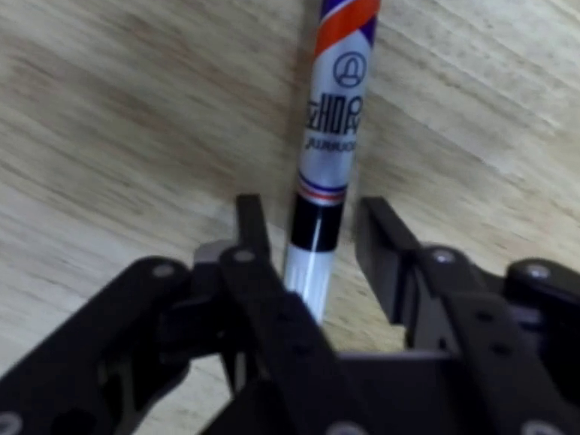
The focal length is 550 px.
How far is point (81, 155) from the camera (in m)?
0.163
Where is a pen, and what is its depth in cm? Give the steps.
Location: (337, 82)
Edges: (308, 99), (361, 108)
Size in pixels = √((361 - 308)² + (108 - 99)²) = 54 px
True size ≈ 1.4 cm
Distance from the camera = focal length × true size / size in pixels = 550 × 1.4 / 54 = 14.3 cm
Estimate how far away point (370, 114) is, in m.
0.167
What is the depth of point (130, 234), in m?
0.172
